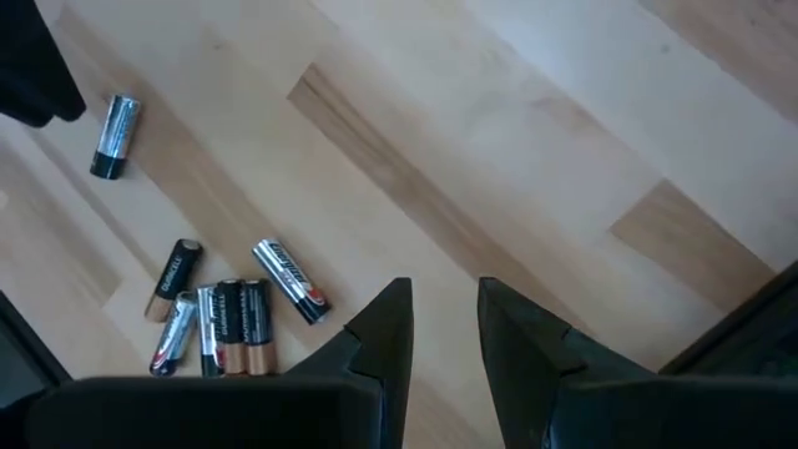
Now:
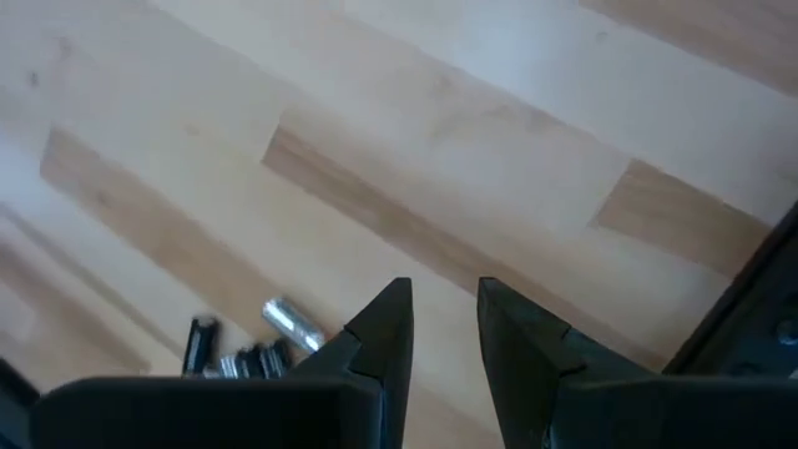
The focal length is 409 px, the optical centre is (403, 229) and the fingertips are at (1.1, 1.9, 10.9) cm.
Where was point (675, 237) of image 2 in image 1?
[682, 263]
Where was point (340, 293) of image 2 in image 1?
[337, 246]
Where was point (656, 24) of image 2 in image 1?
[719, 49]
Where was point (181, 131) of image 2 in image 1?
[208, 47]
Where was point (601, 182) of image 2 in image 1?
[625, 194]
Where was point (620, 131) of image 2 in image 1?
[656, 148]
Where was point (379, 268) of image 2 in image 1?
[384, 233]
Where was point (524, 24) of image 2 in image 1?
[588, 19]
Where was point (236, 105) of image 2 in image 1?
[272, 32]
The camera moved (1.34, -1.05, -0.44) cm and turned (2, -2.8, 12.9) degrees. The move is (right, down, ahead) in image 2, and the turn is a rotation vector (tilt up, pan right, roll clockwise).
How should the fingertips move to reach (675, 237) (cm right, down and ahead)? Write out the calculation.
Match in image 1: (682, 263)
Lens distortion: small
With the camera's turn undone = (682, 263) rotated by (-2, 2.8, -12.9) degrees = (715, 211)
Shift in x = 715 - 675 = 40 px
Pixels from centre = 715 - 403 = 312 px
Depth = (focal length * move right - pixels from centre * move ahead) / shift = (409 * 1.34 - 312 * (-0.44)) / 40 = (548.06 - (-137.28)) / 40 = 685.34 / 40 = 17.1 cm
Right of the camera = (x - centre x) * depth / focal length = (675 - 403) * 17.1 / 409 = 11.4 cm
Down from the camera = (y - centre y) * depth / focal length = (237 - 229) * 17.1 / 409 = 0.3 cm
Offset = (right, down, depth) - fingertips = (11.4, 0.3, 17.1) - (1.1, 1.9, 10.9) = (10.3, -1.6, 6.2) cm
Is that point where the fingertips would close? no
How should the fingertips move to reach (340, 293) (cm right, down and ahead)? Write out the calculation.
Match in image 1: (337, 246)
Lens distortion: small
With the camera's turn undone = (337, 246) rotated by (-2, 2.8, -12.9) degrees = (364, 272)
Shift in x = 364 - 340 = 24 px
Pixels from centre = 364 - 403 = -39 px
Depth = (focal length * move right - pixels from centre * move ahead) / shift = (409 * 1.34 - (-39) * (-0.44)) / 24 = (548.06 - 17.16) / 24 = 530.9 / 24 = 22.1 cm
Right of the camera = (x - centre x) * depth / focal length = (340 - 403) * 22.1 / 409 = -3.4 cm
Down from the camera = (y - centre y) * depth / focal length = (293 - 229) * 22.1 / 409 = 3.5 cm
Offset = (right, down, depth) - fingertips = (-3.4, 3.5, 22.1) - (1.1, 1.9, 10.9) = (-4.5, 1.6, 11.2) cm
Is that point where the fingertips would close? no
